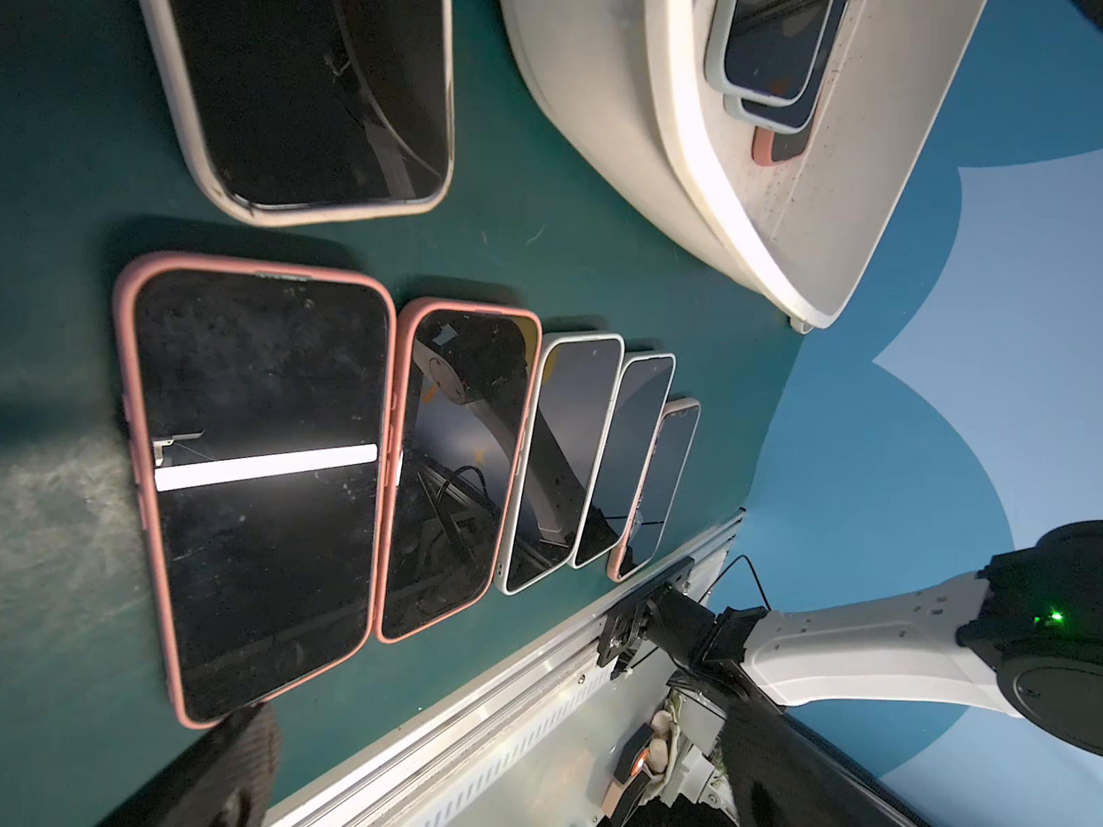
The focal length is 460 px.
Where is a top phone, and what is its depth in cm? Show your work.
Location: (307, 87)
Endpoints: (171, 113), (452, 113)
Size in pixels = 452 - 171 = 281 px
Actual size ≈ 7.5 cm
Depth = focal length × actual size / size in pixels = 460 × 7.5 / 281 = 12.3 cm
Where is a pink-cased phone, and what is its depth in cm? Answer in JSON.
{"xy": [150, 265], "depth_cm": 10.8}
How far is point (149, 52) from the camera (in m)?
0.100
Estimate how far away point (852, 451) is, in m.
0.642
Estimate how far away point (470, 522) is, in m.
0.229
